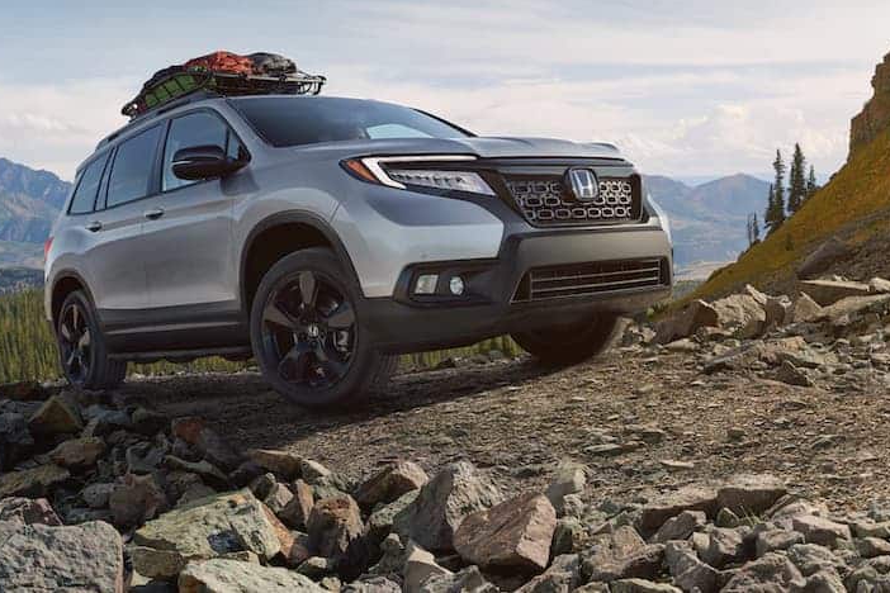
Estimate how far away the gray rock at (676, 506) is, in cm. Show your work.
Edge pixels: (637, 521), (717, 492)
True size ≈ 35.8 cm
Size in pixels = √((717 − 637)² + (521 − 492)²) = 85 px
Focal length ≈ 990 px
Distance from the camera = focal length × true size / size in pixels = 990 × 35.8 / 85 = 417.0 cm
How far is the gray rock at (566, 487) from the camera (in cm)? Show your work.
Edge pixels: (565, 461), (565, 514)
True size ≈ 26.1 cm
Size in pixels = 514 − 461 = 53 px
Distance from the camera = focal length × true size / size in pixels = 990 × 26.1 / 53 = 487.5 cm
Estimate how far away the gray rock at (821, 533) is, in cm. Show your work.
Edge pixels: (791, 525), (851, 537)
True size ≈ 21.9 cm
Size in pixels = √((851 − 791)² + (537 − 525)²) = 61 px
Distance from the camera = focal length × true size / size in pixels = 990 × 21.9 / 61 = 355.4 cm
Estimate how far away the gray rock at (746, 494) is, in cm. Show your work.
Edge pixels: (715, 494), (786, 494)
True size ≈ 29.7 cm
Size in pixels = 786 − 715 = 71 px
Distance from the camera = focal length × true size / size in pixels = 990 × 29.7 / 71 = 414.1 cm
